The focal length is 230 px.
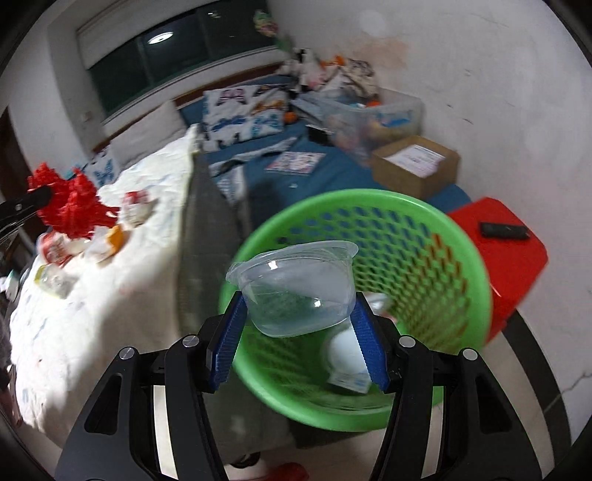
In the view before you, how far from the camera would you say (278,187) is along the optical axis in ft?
2.72

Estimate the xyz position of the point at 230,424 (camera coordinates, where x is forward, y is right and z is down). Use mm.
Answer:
(140, -57, 158)

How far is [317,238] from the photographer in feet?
1.05

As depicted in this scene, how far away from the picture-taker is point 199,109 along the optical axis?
132.7 centimetres

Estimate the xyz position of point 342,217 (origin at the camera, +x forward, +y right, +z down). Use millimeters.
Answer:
(310, 61, -29)

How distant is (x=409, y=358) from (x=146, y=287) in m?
0.24

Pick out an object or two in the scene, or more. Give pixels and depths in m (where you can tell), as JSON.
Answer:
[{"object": "red stool", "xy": [510, 259]}, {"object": "clear plastic bowl", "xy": [296, 285]}, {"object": "green basket", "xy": [462, 266], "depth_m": 0.198}]

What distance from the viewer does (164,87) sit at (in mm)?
1587

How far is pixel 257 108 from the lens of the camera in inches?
51.66

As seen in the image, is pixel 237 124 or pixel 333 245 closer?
pixel 333 245

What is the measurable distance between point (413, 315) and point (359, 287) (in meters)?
0.12

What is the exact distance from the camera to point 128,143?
119.5cm

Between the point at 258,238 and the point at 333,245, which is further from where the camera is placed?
the point at 258,238

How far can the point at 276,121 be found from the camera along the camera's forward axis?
1.30 m

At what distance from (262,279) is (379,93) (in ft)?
3.55

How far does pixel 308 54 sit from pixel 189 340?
1623 mm

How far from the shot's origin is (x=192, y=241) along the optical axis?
0.873 ft
